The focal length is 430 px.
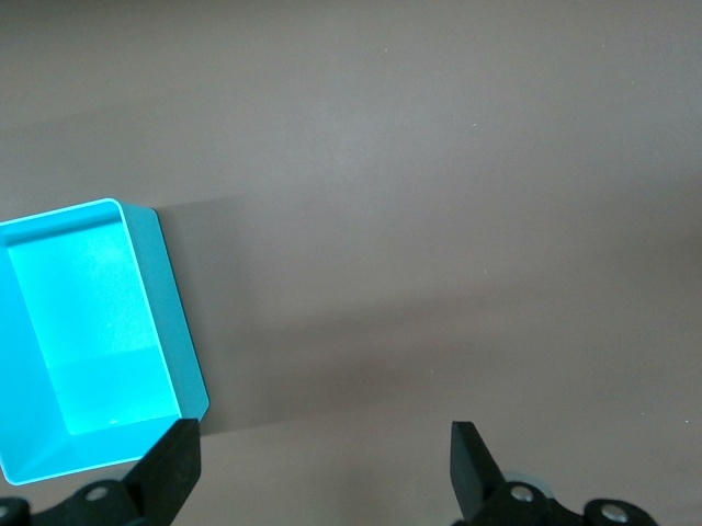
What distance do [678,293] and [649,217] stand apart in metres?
0.12

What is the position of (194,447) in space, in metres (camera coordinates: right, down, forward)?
(-0.056, 0.063, 0.147)

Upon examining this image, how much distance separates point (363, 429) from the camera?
0.63 meters

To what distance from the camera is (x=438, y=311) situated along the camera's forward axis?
599 millimetres

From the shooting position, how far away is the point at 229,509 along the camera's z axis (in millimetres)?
651

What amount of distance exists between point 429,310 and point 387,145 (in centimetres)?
23.5

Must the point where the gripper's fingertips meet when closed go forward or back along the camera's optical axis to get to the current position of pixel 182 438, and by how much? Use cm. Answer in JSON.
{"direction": "back", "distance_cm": 2.9}

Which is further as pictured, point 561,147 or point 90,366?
point 90,366

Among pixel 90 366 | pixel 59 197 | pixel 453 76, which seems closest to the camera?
pixel 453 76

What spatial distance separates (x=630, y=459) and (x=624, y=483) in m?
0.04

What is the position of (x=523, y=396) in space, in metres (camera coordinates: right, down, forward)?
(0.245, 0.186, 0.613)

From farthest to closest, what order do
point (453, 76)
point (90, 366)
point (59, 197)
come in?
point (90, 366) → point (59, 197) → point (453, 76)

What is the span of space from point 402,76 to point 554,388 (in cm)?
48.6

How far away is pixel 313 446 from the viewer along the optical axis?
0.63 m

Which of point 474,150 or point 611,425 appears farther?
point 611,425

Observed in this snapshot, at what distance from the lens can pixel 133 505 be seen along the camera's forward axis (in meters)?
0.10

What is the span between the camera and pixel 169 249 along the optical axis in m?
0.60

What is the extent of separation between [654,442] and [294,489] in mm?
538

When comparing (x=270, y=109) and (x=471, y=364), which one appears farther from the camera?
(x=471, y=364)

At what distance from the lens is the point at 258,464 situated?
639 mm

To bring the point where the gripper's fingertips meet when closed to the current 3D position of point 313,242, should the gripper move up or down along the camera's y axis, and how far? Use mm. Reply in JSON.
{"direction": "up", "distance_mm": 97}

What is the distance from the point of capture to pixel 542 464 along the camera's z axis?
0.63m

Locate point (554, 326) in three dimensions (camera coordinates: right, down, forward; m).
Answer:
(0.282, 0.082, 0.598)

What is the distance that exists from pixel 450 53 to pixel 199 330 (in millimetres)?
513

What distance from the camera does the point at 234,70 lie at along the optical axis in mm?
561

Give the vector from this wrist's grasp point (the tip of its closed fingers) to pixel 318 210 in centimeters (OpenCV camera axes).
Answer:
(-3.9, -14.0, 42.0)

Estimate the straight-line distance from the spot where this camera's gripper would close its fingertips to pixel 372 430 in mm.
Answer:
497
